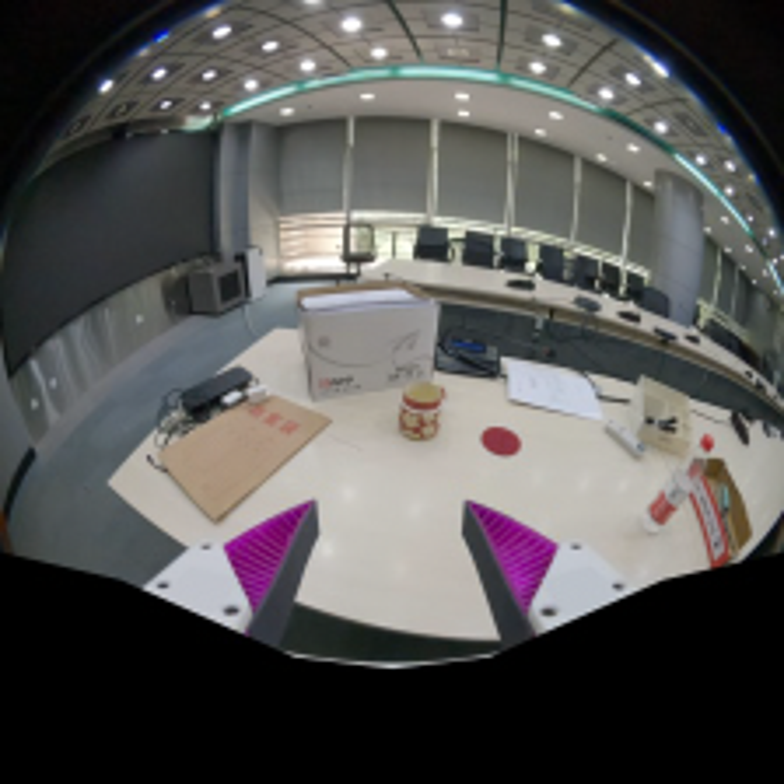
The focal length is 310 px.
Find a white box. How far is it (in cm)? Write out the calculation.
Location: (365, 341)
Endpoints: (302, 347), (435, 338)
Span in the image = sqrt((435 - 302)^2 + (347 - 338)^2) = 133 px
Real span ≈ 31.2 cm
Depth = focal length * real span / span in the image = 310 * 31.2 / 133 = 72.7 cm
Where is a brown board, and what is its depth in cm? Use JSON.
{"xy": [243, 449], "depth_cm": 55.7}
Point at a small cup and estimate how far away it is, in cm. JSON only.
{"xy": [421, 411], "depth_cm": 58.2}
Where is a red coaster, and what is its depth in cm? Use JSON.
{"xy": [502, 442], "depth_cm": 62.0}
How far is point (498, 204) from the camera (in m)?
4.197
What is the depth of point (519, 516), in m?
0.461
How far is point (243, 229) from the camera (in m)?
3.552
